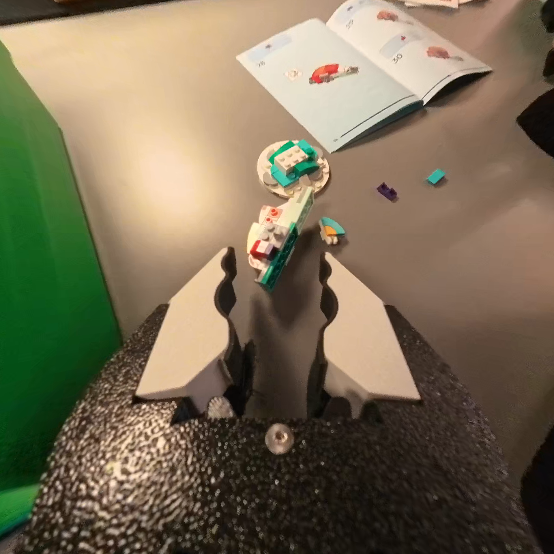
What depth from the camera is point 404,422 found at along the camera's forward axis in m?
0.056

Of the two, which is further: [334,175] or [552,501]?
[334,175]

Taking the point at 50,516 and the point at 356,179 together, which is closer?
the point at 50,516

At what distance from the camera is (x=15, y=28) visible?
268 mm

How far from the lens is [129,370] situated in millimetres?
67

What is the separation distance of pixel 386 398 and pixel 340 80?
0.994 ft

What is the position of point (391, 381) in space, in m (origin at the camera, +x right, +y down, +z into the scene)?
(0.032, 0.029, 0.065)

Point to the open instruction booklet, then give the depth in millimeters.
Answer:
(353,77), 245 millimeters

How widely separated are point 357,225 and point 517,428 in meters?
0.166

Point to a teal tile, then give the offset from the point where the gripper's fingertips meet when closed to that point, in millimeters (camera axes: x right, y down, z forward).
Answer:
(436, 177), offset (143, -75, 57)

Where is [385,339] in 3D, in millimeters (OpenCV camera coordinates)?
(36, 21, 78)

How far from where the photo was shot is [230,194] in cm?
19.8

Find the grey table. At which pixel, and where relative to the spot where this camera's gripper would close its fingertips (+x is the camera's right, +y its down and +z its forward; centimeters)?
(155,98), offset (-12.3, -16.6, 8.5)

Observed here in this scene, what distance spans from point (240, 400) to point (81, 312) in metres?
0.100

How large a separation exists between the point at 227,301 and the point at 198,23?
0.380 m

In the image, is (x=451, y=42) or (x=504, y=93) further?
(x=451, y=42)

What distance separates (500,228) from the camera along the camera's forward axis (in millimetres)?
197

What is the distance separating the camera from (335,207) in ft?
0.650

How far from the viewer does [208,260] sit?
176mm

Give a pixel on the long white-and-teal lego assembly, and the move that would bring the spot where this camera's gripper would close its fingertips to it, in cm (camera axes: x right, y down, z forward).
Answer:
(277, 240), offset (0.0, -0.8, -0.3)

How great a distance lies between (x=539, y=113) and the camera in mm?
231
